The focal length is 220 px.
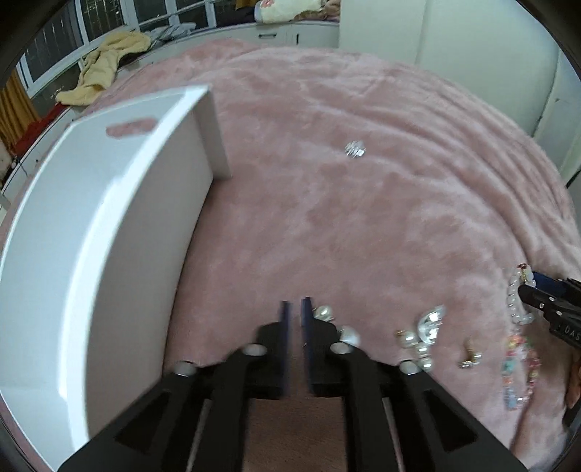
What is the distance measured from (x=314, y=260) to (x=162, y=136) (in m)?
0.13

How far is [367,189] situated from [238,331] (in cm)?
15.7

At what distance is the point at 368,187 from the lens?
0.19m

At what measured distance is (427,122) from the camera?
0.24m

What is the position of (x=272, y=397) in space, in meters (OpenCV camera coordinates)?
(-0.007, 0.052, 0.065)

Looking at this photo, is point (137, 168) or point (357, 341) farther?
point (357, 341)

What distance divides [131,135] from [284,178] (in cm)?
15.8

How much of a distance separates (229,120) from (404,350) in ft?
0.99

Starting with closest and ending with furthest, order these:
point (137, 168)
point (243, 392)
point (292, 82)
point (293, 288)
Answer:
point (243, 392), point (137, 168), point (293, 288), point (292, 82)

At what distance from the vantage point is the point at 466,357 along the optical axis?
0.11 meters

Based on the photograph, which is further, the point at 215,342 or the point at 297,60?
the point at 297,60

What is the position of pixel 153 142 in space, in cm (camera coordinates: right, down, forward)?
(-7.3, -5.6, 9.0)

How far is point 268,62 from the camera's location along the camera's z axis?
355mm

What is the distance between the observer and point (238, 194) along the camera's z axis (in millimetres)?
191

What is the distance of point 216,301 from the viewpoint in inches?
5.87

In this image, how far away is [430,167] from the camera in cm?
19.8

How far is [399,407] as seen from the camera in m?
0.06
